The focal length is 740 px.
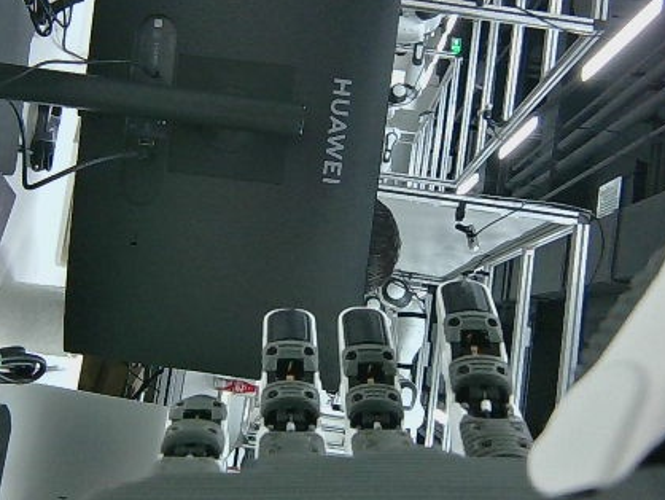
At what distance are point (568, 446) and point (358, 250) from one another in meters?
0.667

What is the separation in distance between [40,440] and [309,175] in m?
0.446

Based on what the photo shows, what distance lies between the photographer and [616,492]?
75 mm

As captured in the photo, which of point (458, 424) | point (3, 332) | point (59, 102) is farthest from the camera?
point (3, 332)

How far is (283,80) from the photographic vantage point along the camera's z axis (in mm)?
744

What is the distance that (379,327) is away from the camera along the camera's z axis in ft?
0.791

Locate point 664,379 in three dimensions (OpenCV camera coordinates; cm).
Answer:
(3.3, 1.3, 7.5)

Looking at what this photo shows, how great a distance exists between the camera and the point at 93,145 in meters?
0.761

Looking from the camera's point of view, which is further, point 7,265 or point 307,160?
point 7,265

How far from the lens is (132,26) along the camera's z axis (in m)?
0.756

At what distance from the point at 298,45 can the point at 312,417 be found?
58.7 centimetres

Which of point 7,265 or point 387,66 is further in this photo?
point 7,265

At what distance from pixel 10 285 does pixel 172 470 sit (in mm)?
765

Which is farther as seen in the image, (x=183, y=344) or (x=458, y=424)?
(x=183, y=344)

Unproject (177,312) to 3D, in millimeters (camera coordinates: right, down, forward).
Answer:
(-162, 66, 764)

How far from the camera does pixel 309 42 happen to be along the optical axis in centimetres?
74.3

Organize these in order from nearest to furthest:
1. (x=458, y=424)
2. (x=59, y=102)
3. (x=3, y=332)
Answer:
(x=458, y=424)
(x=59, y=102)
(x=3, y=332)

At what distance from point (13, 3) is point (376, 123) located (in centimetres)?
37.4

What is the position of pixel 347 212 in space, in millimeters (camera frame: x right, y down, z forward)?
(15, -38, 747)

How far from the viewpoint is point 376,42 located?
2.431 ft

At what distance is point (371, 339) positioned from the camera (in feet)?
0.770

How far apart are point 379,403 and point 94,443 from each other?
712mm

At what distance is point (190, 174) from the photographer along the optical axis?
0.752 meters
